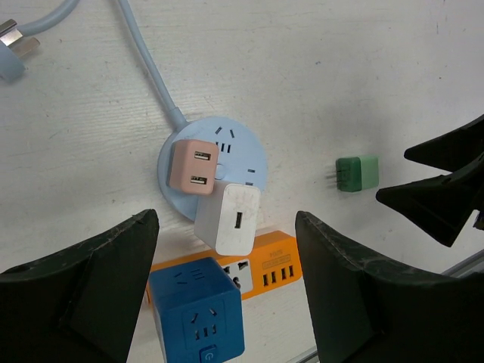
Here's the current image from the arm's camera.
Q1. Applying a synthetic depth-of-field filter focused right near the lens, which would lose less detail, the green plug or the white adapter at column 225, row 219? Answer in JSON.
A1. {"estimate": "the white adapter"}

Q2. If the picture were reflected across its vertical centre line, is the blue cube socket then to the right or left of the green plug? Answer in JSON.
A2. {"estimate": "right"}

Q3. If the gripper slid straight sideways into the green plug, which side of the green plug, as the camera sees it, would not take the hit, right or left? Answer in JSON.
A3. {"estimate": "right"}

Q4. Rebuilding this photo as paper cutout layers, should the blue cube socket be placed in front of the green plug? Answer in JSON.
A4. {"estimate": "yes"}

